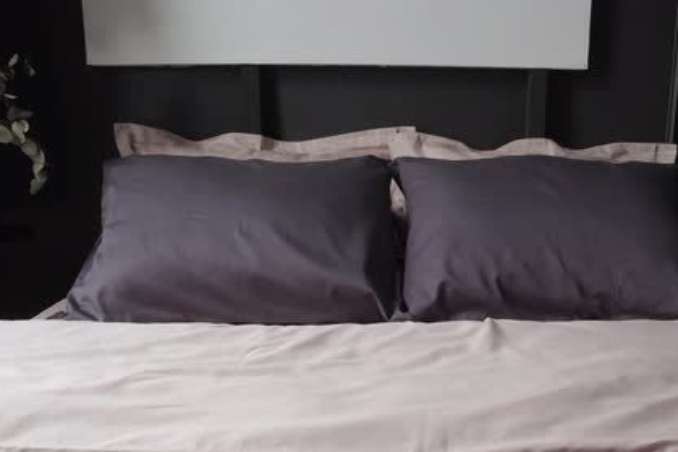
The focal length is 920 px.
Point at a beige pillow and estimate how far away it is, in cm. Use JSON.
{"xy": [256, 143], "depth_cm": 238.9}
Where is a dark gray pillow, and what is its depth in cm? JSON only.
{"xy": [549, 242], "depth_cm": 196.2}
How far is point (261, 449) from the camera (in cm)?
130.5
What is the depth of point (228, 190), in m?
1.997
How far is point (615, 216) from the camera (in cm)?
198.9
